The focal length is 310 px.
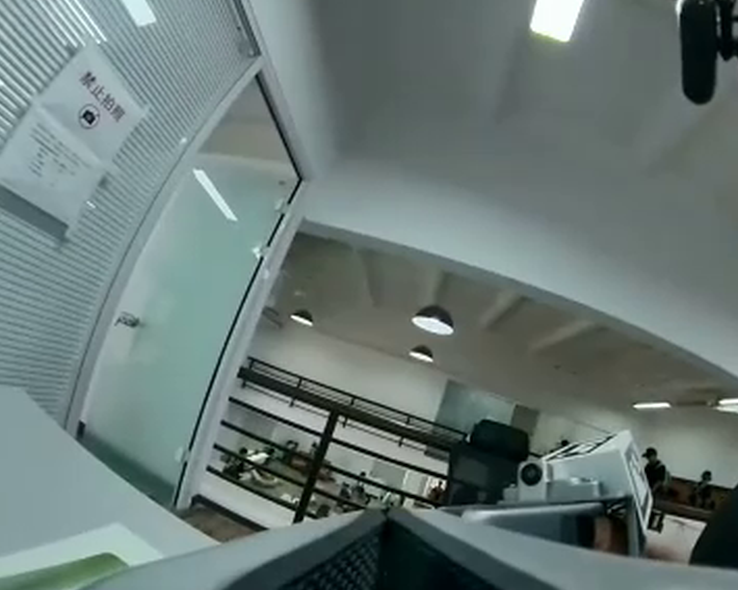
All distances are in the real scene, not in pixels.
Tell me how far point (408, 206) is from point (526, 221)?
3.030ft

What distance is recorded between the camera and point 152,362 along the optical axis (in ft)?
6.409

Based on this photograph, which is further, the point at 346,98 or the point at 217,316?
the point at 346,98

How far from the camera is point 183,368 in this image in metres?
1.923

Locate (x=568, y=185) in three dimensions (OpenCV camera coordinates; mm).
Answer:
(1684, -1003, 2423)

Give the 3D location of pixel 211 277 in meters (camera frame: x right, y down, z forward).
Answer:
(-1.079, -0.145, 2.080)

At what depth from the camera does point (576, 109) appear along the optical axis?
2.187 m

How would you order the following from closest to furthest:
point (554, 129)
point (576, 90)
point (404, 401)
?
1. point (576, 90)
2. point (554, 129)
3. point (404, 401)

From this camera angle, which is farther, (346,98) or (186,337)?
(346,98)

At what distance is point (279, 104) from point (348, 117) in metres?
1.040

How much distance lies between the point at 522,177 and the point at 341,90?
161.3 centimetres

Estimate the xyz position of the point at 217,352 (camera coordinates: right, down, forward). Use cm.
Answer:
(-99.7, 34.8, 194.3)

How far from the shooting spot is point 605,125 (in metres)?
2.160

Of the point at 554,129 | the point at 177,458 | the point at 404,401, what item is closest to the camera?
the point at 177,458

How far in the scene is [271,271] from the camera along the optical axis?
220.5cm

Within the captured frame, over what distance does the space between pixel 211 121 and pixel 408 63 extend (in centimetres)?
193.4

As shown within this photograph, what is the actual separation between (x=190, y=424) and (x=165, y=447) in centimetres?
27.5

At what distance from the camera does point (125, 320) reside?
2.059m

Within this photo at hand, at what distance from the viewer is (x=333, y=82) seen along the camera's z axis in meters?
2.234

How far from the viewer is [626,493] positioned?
0.494ft

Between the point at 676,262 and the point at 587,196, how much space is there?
1032 millimetres

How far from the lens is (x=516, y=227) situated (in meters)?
2.279
